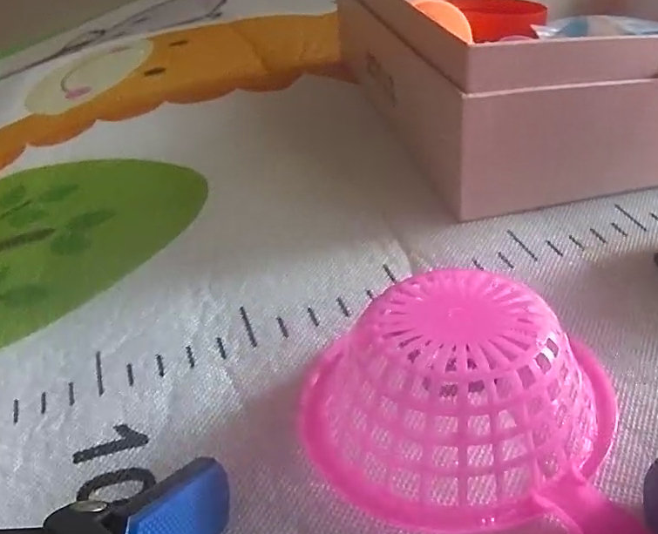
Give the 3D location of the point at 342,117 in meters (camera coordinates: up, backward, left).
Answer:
(0.075, -0.322, -0.005)

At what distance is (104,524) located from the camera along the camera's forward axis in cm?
9.3

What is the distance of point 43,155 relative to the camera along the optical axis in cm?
32.9

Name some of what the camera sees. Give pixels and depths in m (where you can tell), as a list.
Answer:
- pink mesh strainer (452, 401)
- pink box (606, 126): 0.224 m

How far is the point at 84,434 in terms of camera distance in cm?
17.6

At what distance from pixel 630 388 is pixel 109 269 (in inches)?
7.31

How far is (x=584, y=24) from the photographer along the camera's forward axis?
0.317 m

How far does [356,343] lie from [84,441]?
88mm

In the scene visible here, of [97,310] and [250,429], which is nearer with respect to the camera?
[250,429]

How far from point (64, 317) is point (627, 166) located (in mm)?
220

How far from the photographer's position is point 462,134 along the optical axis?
0.216m

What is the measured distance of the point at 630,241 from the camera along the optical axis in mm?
222

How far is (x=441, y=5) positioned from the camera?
289 mm

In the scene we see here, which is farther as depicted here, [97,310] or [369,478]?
[97,310]

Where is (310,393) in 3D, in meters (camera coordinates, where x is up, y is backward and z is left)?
(-0.034, -0.177, 0.005)

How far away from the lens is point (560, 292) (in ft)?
0.668

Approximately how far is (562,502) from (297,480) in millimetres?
65

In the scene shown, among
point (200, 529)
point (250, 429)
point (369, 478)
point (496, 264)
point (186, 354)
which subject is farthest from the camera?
point (496, 264)
